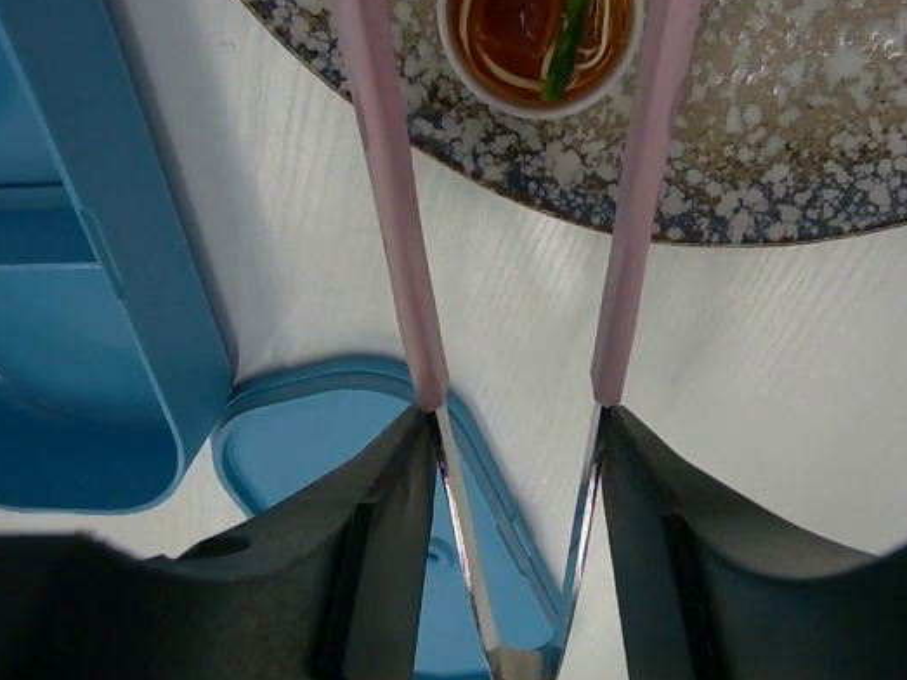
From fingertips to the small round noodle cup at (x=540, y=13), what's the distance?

9cm.

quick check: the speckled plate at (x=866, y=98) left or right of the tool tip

Right.

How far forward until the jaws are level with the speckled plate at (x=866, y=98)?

7cm.

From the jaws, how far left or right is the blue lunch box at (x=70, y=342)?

15cm left.

